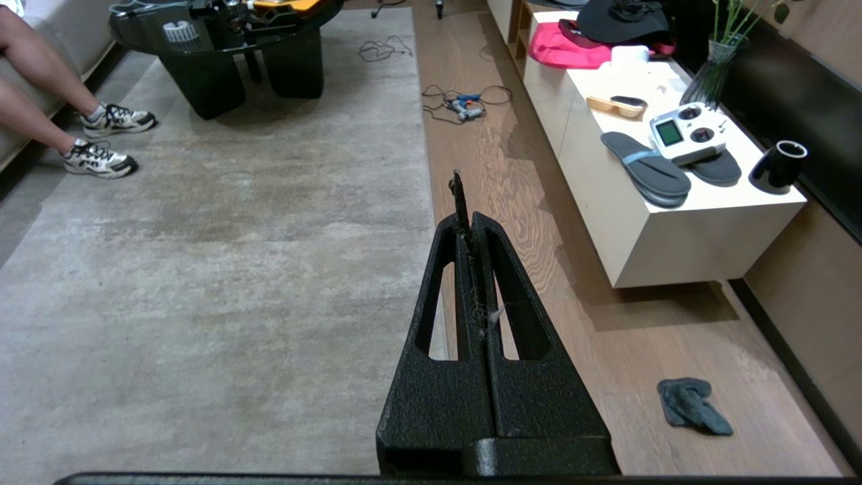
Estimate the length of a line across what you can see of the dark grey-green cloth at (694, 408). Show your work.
Real size ≈ 12.1 cm
Edge pixels: (691, 427), (701, 379)
Size in the image = √((701 - 691)² + (427 - 379)²) = 49 px
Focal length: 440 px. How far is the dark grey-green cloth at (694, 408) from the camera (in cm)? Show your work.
Distance = focal length · real size / size in the image = 440 · 12.1 / 49 = 108.7 cm
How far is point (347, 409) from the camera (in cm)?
110.2
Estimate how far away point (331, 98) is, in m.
2.057
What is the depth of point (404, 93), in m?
2.079
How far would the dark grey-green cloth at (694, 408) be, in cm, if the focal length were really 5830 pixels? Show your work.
Distance = focal length · real size / size in the image = 5830 · 12.1 / 49 = 1439.7 cm
